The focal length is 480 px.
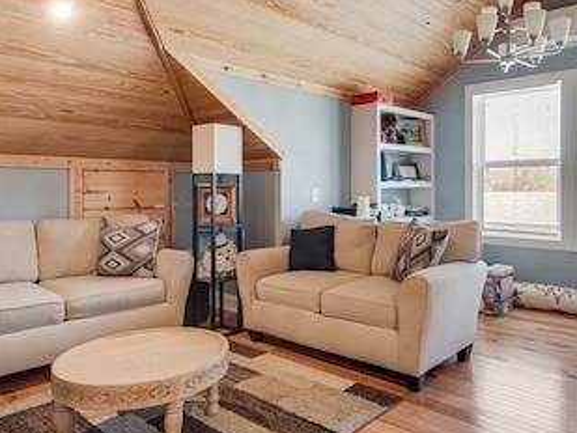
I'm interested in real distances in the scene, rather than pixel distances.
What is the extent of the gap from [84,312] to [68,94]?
1507 mm

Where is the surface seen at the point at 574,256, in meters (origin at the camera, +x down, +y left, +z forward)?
(0.35, -2.54, 3.99)

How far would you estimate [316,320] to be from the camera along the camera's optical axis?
10.1 ft

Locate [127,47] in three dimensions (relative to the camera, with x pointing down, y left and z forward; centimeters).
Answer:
(-114, 104, 336)

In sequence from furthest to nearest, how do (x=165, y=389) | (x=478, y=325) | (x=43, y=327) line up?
(x=478, y=325) → (x=43, y=327) → (x=165, y=389)

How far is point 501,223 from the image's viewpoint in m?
4.57

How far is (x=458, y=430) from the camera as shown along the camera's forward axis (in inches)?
86.9

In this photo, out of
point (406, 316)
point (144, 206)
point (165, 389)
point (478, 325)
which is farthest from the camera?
point (144, 206)

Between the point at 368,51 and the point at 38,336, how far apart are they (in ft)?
10.3

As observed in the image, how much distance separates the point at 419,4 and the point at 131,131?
8.42 feet

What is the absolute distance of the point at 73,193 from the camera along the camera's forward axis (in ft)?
14.0

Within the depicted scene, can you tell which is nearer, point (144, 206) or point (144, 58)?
point (144, 58)

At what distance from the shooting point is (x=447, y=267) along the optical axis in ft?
9.30

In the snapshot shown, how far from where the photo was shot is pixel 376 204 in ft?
15.0

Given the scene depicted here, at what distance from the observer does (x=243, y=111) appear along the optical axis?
3.93 meters

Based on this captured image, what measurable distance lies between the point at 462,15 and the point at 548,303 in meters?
2.56

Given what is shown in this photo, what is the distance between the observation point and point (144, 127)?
13.9 ft

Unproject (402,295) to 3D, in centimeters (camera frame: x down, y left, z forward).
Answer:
(43, -64, 262)

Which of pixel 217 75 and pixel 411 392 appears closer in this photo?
pixel 411 392

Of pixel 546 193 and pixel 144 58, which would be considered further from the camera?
pixel 546 193

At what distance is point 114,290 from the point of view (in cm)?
337

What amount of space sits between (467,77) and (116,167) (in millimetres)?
3439

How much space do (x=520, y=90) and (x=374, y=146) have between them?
1495 millimetres
